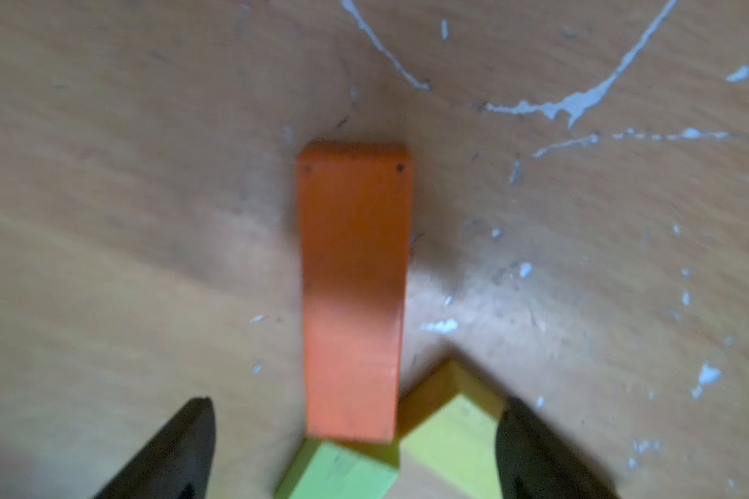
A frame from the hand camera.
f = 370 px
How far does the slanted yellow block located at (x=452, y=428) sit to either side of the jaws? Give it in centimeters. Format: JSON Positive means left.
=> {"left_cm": -3.4}
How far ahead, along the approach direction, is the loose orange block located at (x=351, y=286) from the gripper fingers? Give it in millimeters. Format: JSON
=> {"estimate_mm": 18}
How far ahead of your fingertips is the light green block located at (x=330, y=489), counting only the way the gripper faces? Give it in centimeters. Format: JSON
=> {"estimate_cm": 1.2}
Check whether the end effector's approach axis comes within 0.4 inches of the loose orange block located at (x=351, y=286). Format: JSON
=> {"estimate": false}
